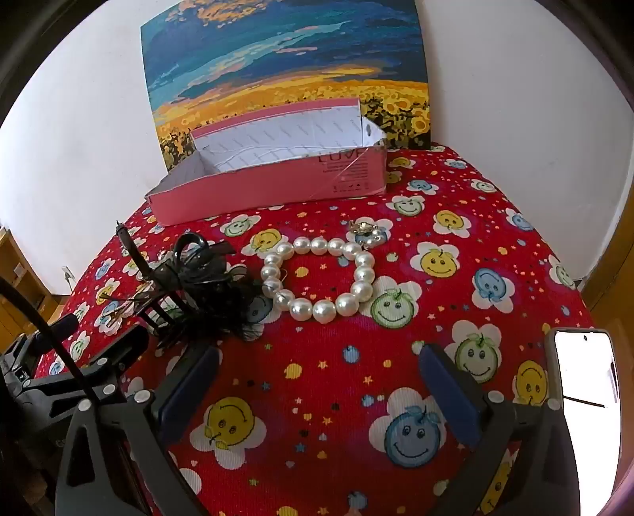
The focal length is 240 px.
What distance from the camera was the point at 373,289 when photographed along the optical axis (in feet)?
0.47

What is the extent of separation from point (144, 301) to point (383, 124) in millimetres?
385

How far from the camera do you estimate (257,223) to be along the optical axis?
0.734 ft

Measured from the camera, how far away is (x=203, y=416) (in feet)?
0.33

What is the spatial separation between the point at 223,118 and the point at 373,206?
313mm

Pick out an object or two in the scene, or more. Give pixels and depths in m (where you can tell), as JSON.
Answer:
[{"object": "black feathery hair clip", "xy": [202, 290], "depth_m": 0.123}, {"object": "open pink box", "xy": [277, 187], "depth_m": 0.223}, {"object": "pearl bracelet", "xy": [317, 278]}, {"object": "phone", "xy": [587, 401]}]

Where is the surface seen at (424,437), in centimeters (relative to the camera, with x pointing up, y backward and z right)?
(-7.1, -8.2, 4.7)

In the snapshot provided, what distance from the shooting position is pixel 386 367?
11.1cm

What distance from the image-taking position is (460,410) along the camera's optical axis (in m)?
0.06

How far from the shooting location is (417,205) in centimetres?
20.3

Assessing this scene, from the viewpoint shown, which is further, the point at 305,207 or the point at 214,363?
the point at 305,207

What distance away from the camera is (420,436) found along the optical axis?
0.08m

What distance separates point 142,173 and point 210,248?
0.53 meters

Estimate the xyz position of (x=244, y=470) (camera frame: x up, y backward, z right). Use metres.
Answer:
(-0.088, -0.080, -0.033)

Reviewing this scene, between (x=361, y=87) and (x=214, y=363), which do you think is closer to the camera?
(x=214, y=363)

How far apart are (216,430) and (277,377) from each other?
43 millimetres

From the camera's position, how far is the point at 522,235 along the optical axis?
0.525 ft

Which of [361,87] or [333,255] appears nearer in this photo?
[333,255]
